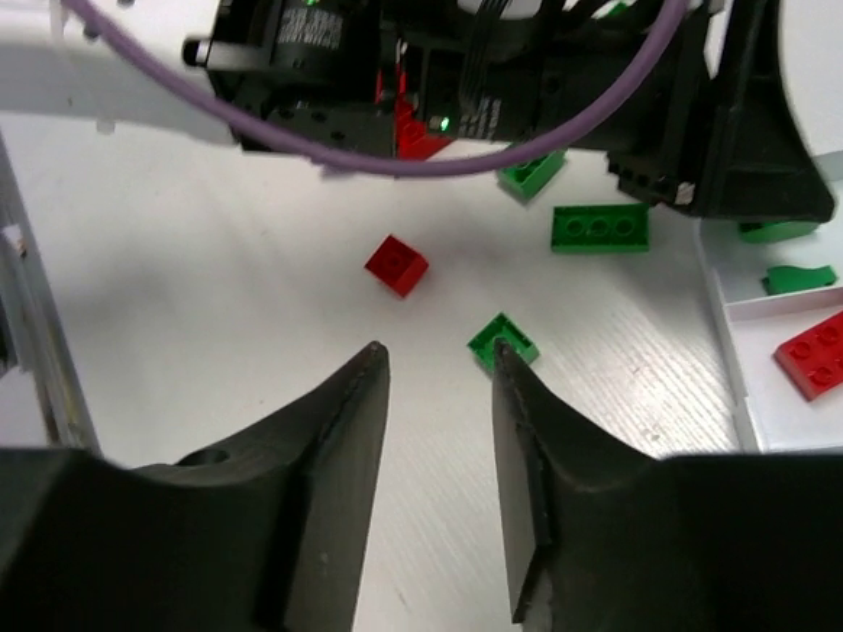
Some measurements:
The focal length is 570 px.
Is the tool center point of the end effector to the right of the long green brick located at (600,228)? Answer in JSON.
=> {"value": false}
Does a leftward translation of the gripper move it away from the small green brick located at (501,326)? Answer in JSON.
=> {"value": true}
With the red cube located at (396,264) as the goal, is the required motion of the long green brick located at (600,228) to the left or to the right in the image? Answer in JSON.
=> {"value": "left"}
Down or up: in the picture, where is the small green brick located at (501,326) compared with the long green brick located at (600,228)? Answer in JSON.
=> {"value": "down"}
